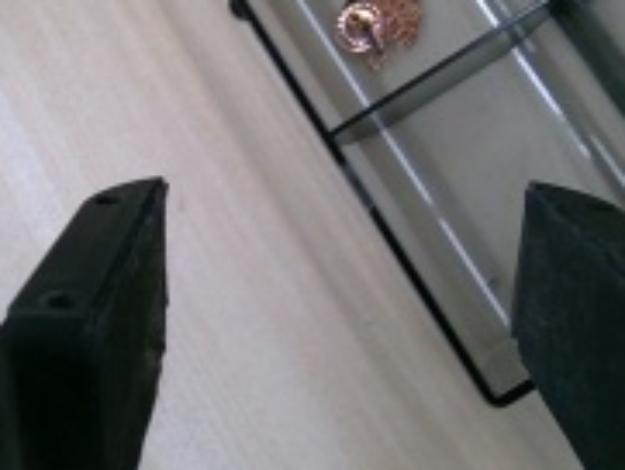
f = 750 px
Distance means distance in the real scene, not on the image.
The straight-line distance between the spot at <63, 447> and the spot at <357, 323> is 11.8 cm.
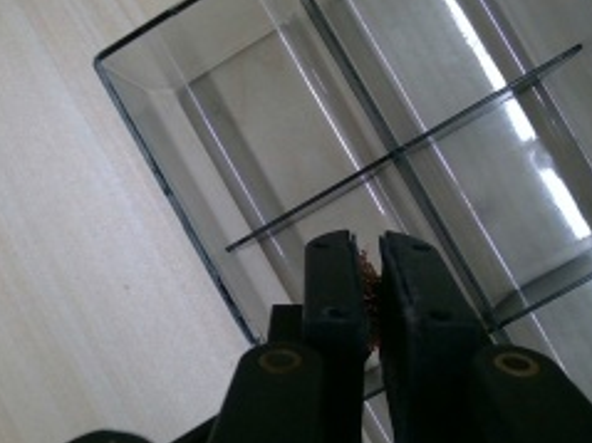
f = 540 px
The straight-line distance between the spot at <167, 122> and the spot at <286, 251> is 6.2 cm.
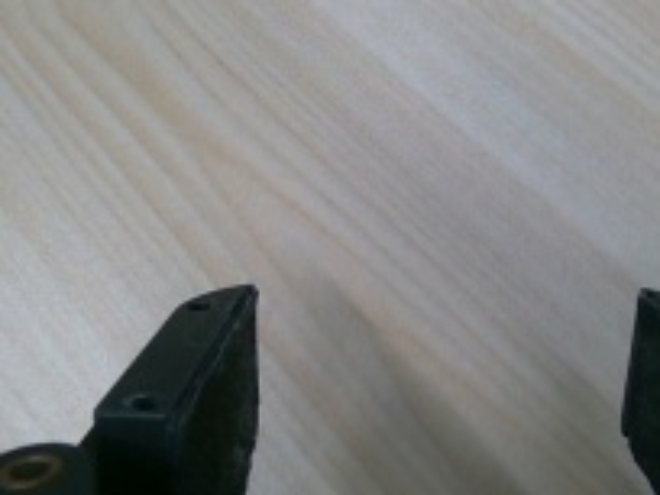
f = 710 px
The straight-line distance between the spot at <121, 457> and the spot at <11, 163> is 10.5 cm.
